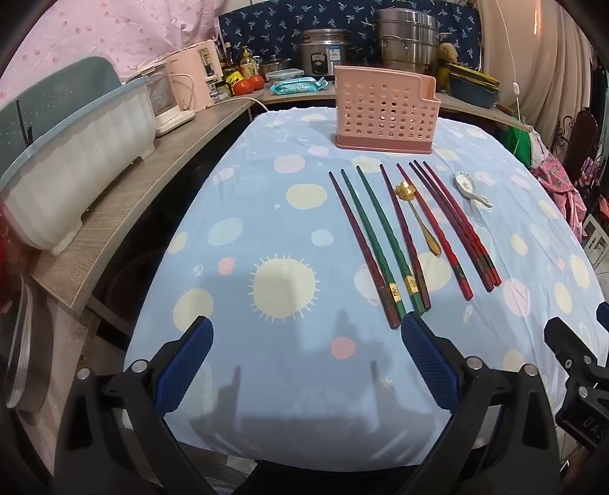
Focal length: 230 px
Q1. Straight-line distance, the pink appliance at (186, 84) to the dark red group at (457, 225)? (Unit: cm)
A1. 79.7 centimetres

Q2. Find the distance between the pink perforated utensil holder at (386, 110) and the camera. (Unit: cm)
A2. 31.9 centimetres

Q3. Less than 50 centimetres between the lens and the gold flower-headed spoon at (419, 219)?
A3. Yes

Q4. Compare the depth of the dark red group at (457, 225) and the spot at pixel (109, 294); which is closer to the camera?
A4. The dark red group at (457, 225)

Q5. If you stretched a string from the white ceramic spoon at (470, 189) straight to the gold flower-headed spoon at (419, 219), how long would it be? (Unit: cm)
A5. 13.5 centimetres

Q6. Given the pink appliance at (186, 84) and the light blue spotted cloth at (267, 229), return the one closer to the camera.
A6. The light blue spotted cloth

Q7. Tell me which of the spot at pixel (295, 298) and the white ceramic spoon at (470, 189) is more distant from the lens.
A7. The white ceramic spoon at (470, 189)

